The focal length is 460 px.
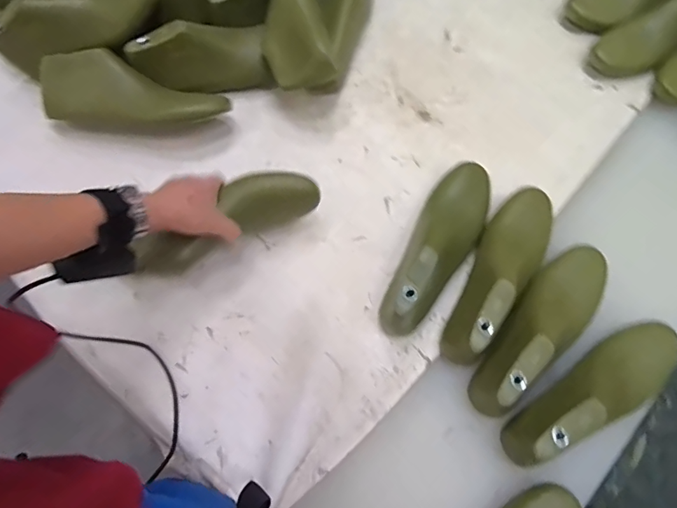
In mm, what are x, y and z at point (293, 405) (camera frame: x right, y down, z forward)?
(-51, 175, 530)

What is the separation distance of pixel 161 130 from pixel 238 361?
342 mm

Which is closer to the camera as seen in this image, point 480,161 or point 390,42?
point 480,161

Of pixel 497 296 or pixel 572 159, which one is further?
pixel 572 159

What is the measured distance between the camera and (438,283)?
0.548m

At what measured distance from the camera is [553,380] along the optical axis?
0.527 meters

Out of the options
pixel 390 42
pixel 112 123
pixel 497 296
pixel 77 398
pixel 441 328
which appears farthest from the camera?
pixel 77 398

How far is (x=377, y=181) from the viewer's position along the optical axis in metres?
0.641

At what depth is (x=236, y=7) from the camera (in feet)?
2.184

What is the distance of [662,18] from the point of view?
26.46 inches

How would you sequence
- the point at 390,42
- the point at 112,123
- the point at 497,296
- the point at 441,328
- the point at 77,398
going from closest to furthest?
the point at 497,296 → the point at 441,328 → the point at 112,123 → the point at 390,42 → the point at 77,398

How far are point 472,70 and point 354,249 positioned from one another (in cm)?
36.4

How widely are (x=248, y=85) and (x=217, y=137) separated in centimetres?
9.1

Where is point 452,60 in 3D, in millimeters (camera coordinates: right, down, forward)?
(184, -309, 723)

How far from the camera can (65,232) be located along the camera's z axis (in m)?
0.389

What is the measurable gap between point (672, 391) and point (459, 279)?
0.335 meters

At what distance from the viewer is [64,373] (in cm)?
108.5

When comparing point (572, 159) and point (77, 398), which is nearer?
point (572, 159)

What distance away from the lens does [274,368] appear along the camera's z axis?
0.544m

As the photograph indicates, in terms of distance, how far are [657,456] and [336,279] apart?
1.531 ft

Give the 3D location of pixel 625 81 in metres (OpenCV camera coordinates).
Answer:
(0.449, -0.270, 0.695)

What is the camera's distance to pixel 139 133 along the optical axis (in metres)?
0.647

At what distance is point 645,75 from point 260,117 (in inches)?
23.52
